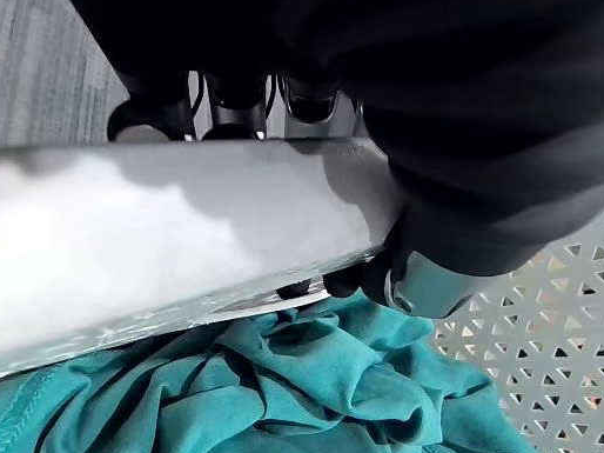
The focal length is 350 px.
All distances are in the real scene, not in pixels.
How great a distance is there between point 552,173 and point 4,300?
0.077 m

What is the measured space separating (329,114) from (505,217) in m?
0.071

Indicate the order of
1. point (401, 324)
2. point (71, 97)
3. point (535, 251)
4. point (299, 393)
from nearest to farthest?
point (535, 251)
point (299, 393)
point (401, 324)
point (71, 97)

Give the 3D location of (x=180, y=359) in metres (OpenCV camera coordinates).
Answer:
(-0.042, 0.047, 0.124)

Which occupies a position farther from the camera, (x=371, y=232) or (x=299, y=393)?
(x=299, y=393)

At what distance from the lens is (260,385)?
4.78 inches

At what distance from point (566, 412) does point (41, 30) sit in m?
0.840

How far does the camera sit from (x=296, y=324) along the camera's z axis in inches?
5.54

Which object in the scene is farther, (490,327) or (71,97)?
(71,97)

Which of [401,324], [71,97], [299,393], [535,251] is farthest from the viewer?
[71,97]

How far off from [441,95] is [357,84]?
1.3 centimetres

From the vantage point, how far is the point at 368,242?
7.7cm

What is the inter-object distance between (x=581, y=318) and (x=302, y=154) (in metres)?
0.174

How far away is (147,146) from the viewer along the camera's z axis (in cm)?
6.0

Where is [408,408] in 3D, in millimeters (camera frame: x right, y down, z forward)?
(39, 67, 126)

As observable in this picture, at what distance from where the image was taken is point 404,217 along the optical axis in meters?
0.079

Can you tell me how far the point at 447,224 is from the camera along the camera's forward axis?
0.066 meters

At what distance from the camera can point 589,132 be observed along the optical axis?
0.143 ft

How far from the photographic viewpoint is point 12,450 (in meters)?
0.101

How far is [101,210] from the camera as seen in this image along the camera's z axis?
0.054m

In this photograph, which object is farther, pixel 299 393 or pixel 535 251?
pixel 299 393

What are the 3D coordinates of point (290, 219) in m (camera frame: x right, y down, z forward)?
(-0.002, -0.001, 0.068)

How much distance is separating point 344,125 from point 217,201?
83mm
